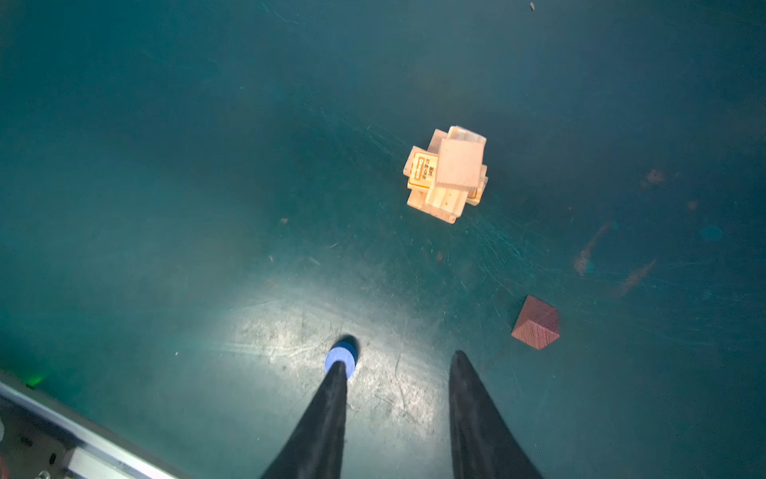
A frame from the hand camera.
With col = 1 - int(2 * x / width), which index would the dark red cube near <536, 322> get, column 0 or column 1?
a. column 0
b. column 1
a
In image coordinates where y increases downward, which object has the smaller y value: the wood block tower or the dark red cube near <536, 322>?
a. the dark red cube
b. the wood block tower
b
